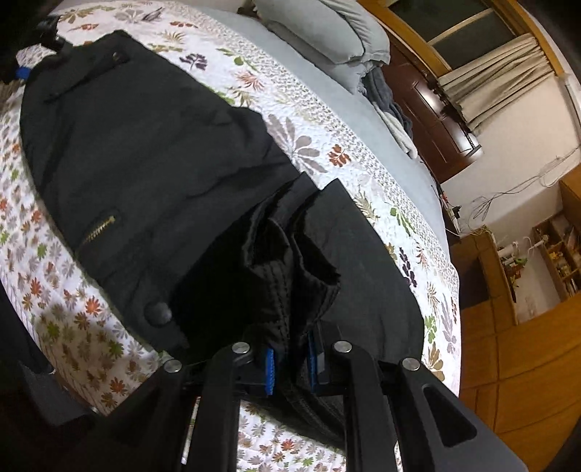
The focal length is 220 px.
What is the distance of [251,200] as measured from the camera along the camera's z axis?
0.635ft

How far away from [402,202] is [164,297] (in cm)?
61.7

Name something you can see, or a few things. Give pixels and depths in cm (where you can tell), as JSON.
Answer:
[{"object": "brass zipper", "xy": [100, 227]}, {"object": "quilt", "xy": [54, 309]}, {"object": "pants", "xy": [145, 145], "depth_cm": 14.5}, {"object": "round button", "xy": [157, 312]}]

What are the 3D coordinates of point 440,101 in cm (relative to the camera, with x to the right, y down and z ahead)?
(120.2, -116.4, 117.2)

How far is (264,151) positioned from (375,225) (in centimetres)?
25.1

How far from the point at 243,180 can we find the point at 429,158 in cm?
184.1

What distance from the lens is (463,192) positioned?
1554mm

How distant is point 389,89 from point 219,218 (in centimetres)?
152.7

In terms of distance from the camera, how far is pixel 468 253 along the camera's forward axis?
165.0 centimetres

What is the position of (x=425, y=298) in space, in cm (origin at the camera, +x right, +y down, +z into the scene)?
(28.8, 10.7, 39.9)

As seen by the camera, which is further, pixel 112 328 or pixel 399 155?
pixel 399 155

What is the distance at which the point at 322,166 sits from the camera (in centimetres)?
38.0

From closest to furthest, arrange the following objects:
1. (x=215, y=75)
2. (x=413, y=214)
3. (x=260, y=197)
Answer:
1. (x=260, y=197)
2. (x=215, y=75)
3. (x=413, y=214)

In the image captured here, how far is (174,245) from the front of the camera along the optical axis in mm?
142

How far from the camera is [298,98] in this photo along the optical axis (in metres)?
0.481

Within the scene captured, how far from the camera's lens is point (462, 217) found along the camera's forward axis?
5.517 feet

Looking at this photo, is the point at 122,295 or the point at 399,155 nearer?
the point at 122,295

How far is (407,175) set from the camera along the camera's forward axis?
79.2 centimetres
